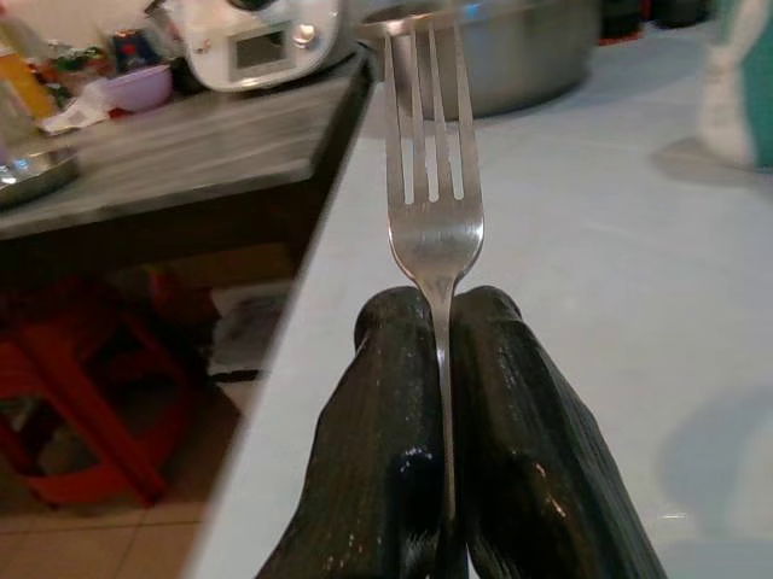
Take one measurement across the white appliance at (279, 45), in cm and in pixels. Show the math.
Physical size ≈ 28.7 cm
Edge pixels: (187, 45), (353, 45)
Size in the image = 353 − 187 = 166 px
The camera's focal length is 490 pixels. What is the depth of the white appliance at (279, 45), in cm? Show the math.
Depth = focal length × physical size ÷ size in the image = 490 × 28.7 ÷ 166 = 84.7 cm
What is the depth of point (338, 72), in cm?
85.0
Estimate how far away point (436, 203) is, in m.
0.120
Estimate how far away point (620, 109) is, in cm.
42.1
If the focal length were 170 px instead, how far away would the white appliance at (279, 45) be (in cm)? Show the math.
Depth = focal length × physical size ÷ size in the image = 170 × 28.7 ÷ 166 = 29.4 cm
